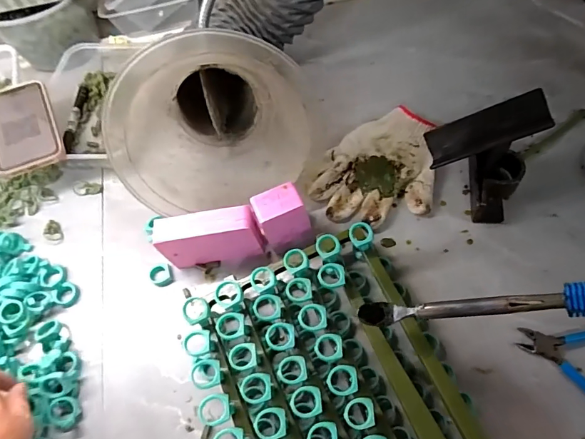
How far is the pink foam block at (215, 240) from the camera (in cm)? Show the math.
Opposite edges: (153, 247), (260, 230)
Physical size: about 12.3 cm
Apparent size = sqrt((260 - 153)^2 + (247 - 230)^2) = 108 px
Focal length: about 410 px
Depth = focal length * physical size / apparent size = 410 * 12.3 / 108 = 46.7 cm
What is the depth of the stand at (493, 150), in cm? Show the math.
Opposite edges: (431, 168), (554, 120)
Physical size: about 15.5 cm
Apparent size = sqrt((554 - 431)^2 + (168 - 120)^2) = 132 px
Depth = focal length * physical size / apparent size = 410 * 15.5 / 132 = 48.1 cm
